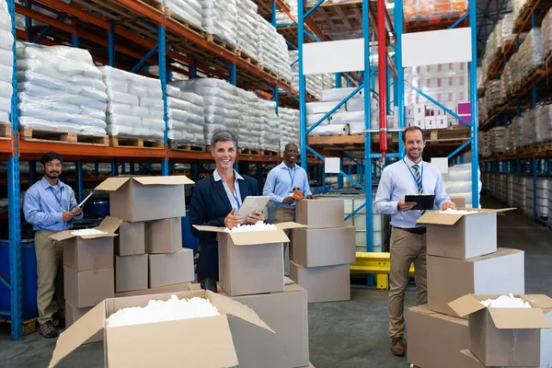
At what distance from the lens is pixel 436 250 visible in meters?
3.73

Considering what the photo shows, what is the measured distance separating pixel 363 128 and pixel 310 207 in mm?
1838

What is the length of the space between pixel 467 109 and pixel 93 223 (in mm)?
5320

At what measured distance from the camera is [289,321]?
2801 millimetres

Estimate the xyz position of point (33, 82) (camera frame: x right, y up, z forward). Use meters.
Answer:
(-2.38, 1.00, 4.70)

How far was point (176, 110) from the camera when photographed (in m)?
6.90

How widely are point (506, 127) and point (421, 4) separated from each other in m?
8.92

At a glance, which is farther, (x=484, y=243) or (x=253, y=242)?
(x=484, y=243)

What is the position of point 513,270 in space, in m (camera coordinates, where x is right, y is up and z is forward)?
(1.84, -0.67, 3.71)

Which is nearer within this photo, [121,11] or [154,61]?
[121,11]

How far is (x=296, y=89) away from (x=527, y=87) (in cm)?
601

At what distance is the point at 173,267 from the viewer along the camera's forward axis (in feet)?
16.2

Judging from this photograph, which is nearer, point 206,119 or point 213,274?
point 213,274

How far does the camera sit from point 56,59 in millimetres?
4910

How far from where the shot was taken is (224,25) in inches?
320

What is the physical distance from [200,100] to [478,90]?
17254 millimetres

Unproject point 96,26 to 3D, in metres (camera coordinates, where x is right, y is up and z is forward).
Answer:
(-2.77, 2.43, 7.39)

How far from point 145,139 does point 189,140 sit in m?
1.04

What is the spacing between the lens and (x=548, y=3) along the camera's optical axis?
34.3 ft

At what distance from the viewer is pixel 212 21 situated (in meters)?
7.75

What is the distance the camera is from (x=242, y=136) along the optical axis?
9.17 metres

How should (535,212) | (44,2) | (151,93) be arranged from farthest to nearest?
(535,212) > (151,93) > (44,2)

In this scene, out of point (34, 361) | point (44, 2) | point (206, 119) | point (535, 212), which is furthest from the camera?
point (535, 212)
